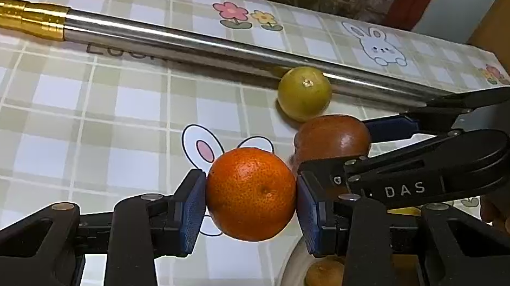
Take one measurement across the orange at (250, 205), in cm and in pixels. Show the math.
Physical size ≈ 3.6 cm
Edges: (250, 147), (250, 240)
Apparent size = 240 - 147 = 93 px
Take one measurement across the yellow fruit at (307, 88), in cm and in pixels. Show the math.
Physical size ≈ 4.7 cm
Edges: (284, 112), (322, 74)
Apparent size = √((322 - 284)² + (112 - 74)²) = 54 px
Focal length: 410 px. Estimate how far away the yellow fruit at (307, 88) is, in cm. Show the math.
Depth = focal length × physical size / apparent size = 410 × 4.7 / 54 = 35.7 cm
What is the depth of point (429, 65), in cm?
53.8
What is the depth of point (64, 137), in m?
0.267
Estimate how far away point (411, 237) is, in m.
0.094
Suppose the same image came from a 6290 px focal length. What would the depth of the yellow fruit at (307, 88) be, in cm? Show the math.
Depth = focal length × physical size / apparent size = 6290 × 4.7 / 54 = 547.5 cm
